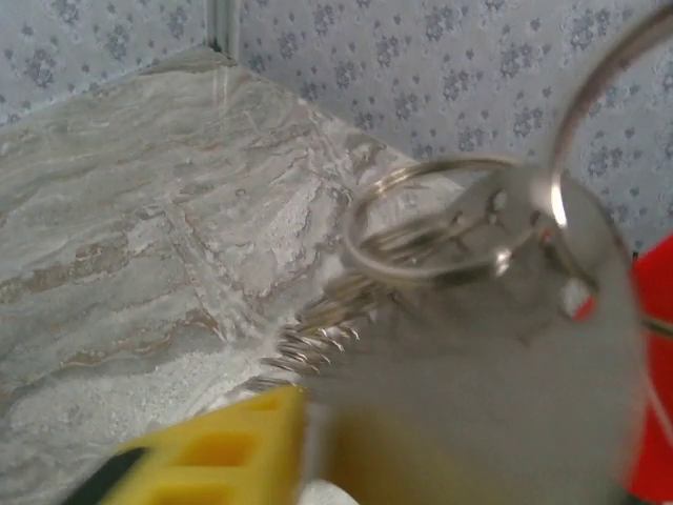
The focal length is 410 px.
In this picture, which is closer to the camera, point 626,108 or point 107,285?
point 107,285

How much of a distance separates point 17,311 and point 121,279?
85mm

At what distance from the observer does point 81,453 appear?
0.997 feet

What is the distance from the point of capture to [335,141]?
0.611 metres

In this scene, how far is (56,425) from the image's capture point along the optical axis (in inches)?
12.25

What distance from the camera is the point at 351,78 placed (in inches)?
26.68

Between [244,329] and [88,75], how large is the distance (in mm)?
453

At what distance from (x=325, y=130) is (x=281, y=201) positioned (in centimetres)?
17.2

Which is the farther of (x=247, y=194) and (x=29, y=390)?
(x=247, y=194)

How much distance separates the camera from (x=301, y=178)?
544 mm

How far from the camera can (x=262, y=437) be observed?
71 millimetres

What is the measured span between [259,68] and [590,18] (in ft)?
1.742

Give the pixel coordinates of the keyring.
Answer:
(493,226)

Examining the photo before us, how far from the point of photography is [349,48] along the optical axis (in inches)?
25.55

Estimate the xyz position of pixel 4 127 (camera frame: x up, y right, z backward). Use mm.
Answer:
(148, -399, -483)

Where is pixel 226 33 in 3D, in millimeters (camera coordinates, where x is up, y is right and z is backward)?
(392, -205, -729)

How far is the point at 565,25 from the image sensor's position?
493 mm

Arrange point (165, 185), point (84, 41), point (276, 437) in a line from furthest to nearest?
point (84, 41) → point (165, 185) → point (276, 437)
